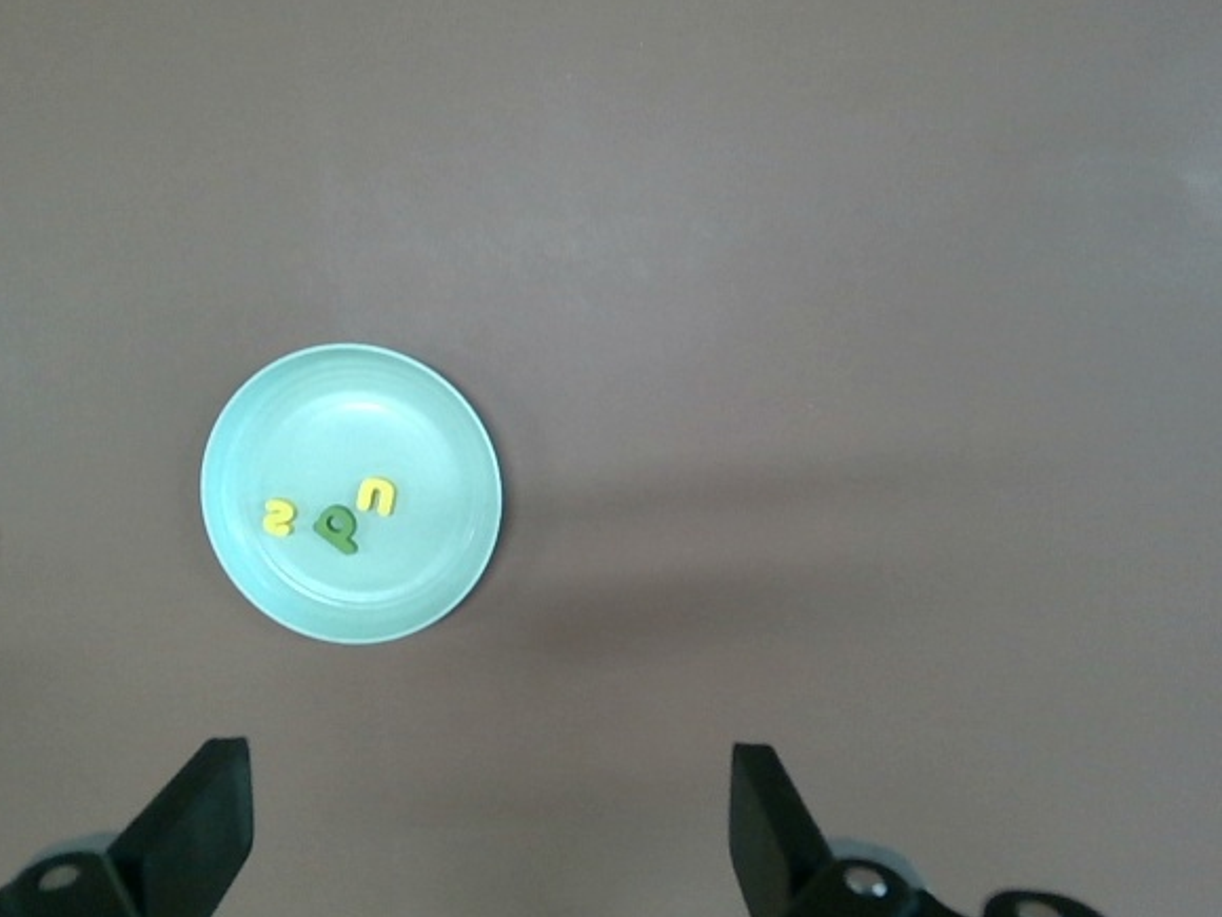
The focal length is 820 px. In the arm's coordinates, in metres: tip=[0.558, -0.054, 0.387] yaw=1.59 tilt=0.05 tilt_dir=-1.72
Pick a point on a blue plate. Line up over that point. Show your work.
Blue plate: pixel (348, 469)
Spot straight below the gripper: (562, 493)
Offset right in the image ≈ -0.145 m
Offset up in the image ≈ 0.019 m
Image right, in the arm's axes = (cos(yaw), sin(yaw)) = (cos(1.59), sin(1.59)) = (-0.019, 1.000)
Image up, in the arm's axes = (-sin(yaw), cos(yaw)) = (-1.000, -0.019)
Move = offset right · image right + offset up · image up = -0.145 · (-0.019, 1.000) + 0.019 · (-1.000, -0.019) = (-0.016, -0.145) m
New position = tip + move = (0.558, -0.054) + (-0.016, -0.145) = (0.542, -0.199) m
Distance to move = √((-0.016)² + (-0.145)²) = 0.146 m
Lined up to begin with (within 0.02 m)? 0.146 ≥ 0.02, so no
